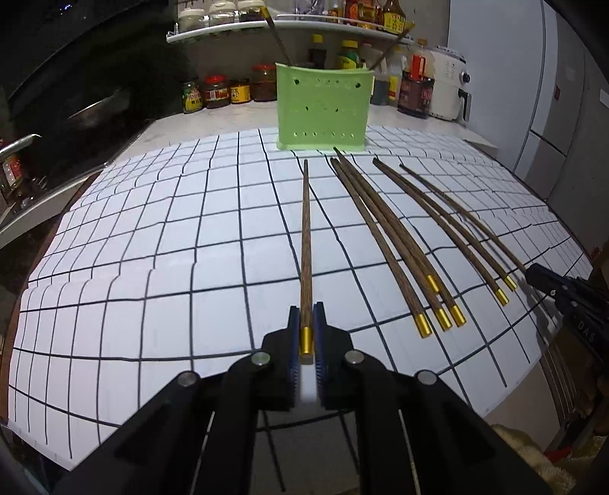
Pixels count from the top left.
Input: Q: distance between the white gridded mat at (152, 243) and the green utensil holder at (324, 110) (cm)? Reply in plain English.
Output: Around 27.8 centimeters.
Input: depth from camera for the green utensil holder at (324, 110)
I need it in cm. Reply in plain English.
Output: Close to 28.7 centimeters.
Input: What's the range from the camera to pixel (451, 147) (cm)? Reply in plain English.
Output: 42.7 centimeters or so.
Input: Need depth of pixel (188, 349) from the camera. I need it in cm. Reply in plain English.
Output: That's 12.6 centimeters.
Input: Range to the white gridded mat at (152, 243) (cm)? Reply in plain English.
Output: I'd estimate 18.6 centimeters.
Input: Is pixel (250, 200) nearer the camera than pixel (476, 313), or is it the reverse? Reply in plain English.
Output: Pixel (476, 313) is the nearer one.
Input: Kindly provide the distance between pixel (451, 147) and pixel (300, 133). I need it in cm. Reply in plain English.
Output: Around 37.7 centimeters.
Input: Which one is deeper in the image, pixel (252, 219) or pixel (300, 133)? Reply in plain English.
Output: That's pixel (300, 133).
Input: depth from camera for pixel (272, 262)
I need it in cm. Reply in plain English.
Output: It's roughly 17.6 centimeters from the lens.
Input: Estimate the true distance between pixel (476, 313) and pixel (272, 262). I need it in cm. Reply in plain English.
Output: The distance is about 16.8 centimeters.
